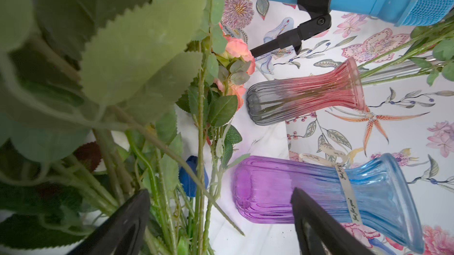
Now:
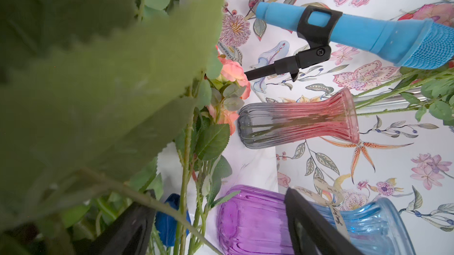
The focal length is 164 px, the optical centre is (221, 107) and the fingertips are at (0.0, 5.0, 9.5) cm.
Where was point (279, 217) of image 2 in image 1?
[289, 178]
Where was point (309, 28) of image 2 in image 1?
out of view
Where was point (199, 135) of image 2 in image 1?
[211, 107]
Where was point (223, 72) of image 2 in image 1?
[228, 49]
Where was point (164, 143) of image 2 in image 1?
[180, 90]
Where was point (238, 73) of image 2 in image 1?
[242, 49]
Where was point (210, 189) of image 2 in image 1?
[223, 152]
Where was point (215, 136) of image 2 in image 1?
[225, 105]
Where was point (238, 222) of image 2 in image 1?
[251, 185]
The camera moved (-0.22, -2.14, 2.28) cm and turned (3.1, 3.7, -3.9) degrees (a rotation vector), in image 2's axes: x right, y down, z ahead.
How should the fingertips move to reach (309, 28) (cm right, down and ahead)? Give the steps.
Same point in image 1: out of view, so can't triangulate
Depth: about 22.6 cm
Right of the camera: about 12.3 cm
Down from the camera: about -10.2 cm
Offset = (right, down, depth) - fingertips = (12.3, -10.2, 22.6) - (0.0, 5.0, 9.5) = (12.3, -15.2, 13.1) cm
If I closed now, would that point be between the fingertips? no
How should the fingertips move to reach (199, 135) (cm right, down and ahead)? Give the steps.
Same point in image 1: (211, 107)
Lens distortion: small
Without the rotation = (211, 107) rotated by (-3.1, -3.7, 3.9) degrees = (200, 115)
Shift in y = 115 - 135 = -20 px
Pixels from centre = 115 - 107 = 8 px
Depth = (focal length * move down - pixels from centre * move ahead) / shift = (164 * (-2.14) - 8 * 2.28) / (-20) = (-350.96 - 18.24) / (-20) = -369.2 / (-20) = 18.5 cm
Right of the camera: about -2.4 cm
Down from the camera: about 3.0 cm
Offset = (right, down, depth) - fingertips = (-2.4, 3.0, 18.5) - (0.0, 5.0, 9.5) = (-2.4, -2.0, 9.0) cm
If I closed now, would that point be between the fingertips? no
